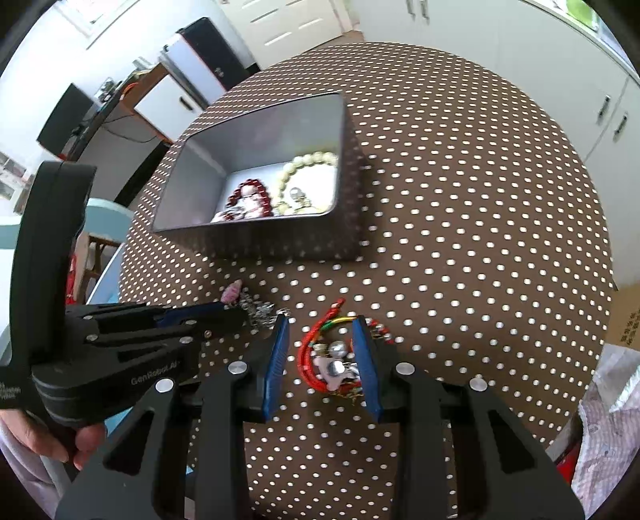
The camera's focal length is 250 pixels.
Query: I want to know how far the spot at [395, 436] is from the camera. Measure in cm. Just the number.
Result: 12.1
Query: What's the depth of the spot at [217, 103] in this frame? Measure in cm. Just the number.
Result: 30.3
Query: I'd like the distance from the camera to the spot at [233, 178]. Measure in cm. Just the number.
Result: 22.5
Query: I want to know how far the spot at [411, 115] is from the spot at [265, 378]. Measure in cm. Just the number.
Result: 22.6
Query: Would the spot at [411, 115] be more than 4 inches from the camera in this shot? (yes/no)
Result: yes
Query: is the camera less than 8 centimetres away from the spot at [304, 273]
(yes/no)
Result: no
